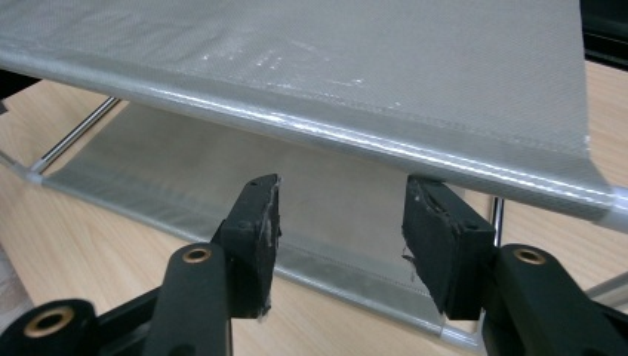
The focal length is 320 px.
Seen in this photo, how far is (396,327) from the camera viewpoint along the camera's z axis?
0.241 metres

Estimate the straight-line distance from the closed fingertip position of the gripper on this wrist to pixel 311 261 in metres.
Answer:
0.176

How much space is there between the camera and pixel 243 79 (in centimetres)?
18.2

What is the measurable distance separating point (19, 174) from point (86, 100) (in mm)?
128

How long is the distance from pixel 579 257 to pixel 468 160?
0.248 m

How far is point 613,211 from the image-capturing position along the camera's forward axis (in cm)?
8.5

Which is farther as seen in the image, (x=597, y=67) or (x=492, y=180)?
(x=597, y=67)

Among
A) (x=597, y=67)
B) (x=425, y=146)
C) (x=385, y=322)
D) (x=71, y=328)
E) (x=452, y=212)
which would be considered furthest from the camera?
(x=597, y=67)

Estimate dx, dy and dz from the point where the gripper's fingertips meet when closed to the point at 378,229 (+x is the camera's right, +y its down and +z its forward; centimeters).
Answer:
(5.0, 4.0, 17.7)

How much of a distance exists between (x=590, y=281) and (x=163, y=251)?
357mm

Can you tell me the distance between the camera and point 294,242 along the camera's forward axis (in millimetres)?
288

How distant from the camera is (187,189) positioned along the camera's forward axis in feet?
1.089

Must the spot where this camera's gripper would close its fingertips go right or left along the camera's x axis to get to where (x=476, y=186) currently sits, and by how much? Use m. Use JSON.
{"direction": "right", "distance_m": 0.040}

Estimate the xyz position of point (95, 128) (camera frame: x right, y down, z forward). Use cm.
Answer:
(-27.5, -6.2, 40.4)

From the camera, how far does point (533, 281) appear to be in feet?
0.194

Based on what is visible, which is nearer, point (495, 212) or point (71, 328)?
point (71, 328)

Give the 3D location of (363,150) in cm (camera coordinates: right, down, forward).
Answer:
(1.8, -0.9, 11.3)

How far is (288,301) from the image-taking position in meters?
0.258

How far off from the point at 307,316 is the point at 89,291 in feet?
0.632

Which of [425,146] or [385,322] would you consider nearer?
[425,146]

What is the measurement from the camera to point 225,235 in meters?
0.072

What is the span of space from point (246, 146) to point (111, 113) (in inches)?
7.99

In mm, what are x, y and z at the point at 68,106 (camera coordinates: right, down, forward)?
(-333, -97, 435)

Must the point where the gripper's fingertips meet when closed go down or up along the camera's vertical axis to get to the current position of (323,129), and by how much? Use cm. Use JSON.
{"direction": "up", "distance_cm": 2.4}

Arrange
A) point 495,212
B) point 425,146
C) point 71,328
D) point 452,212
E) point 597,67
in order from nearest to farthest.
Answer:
point 71,328
point 452,212
point 425,146
point 495,212
point 597,67

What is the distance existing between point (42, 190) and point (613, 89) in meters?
0.656

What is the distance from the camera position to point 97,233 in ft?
1.022
